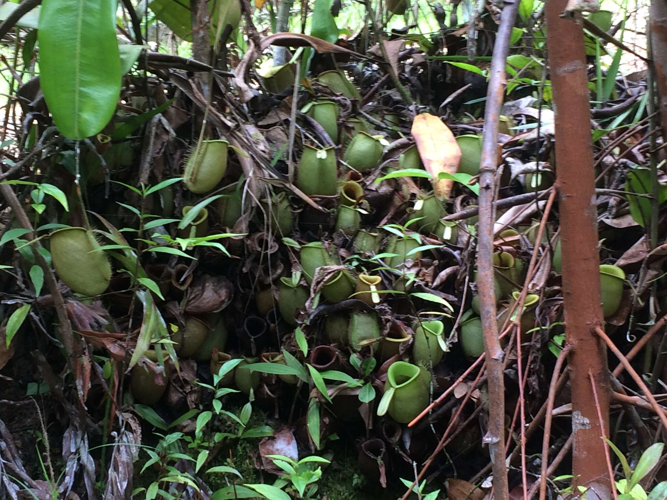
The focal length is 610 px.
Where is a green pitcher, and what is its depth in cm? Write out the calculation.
Position in the image: (405, 392)
Edges: (395, 420), (413, 365)
Size in pixels = √((413 − 395)² + (420 − 365)²) = 58 px
Real size ≈ 6.7 cm
Distance from the camera = focal length × real size ÷ size in pixels = 610 × 6.7 ÷ 58 = 70.5 cm
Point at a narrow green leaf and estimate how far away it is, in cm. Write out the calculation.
Position in the image: (145, 326)
Edges: (133, 366), (150, 294)
Size in pixels = √((150 − 133)² + (366 − 294)²) = 74 px
Real size ≈ 7.9 cm
Distance from the camera = focal length × real size ÷ size in pixels = 610 × 7.9 ÷ 74 = 65.1 cm
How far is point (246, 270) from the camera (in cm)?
81.4
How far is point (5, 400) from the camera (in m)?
0.71
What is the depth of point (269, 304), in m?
0.82
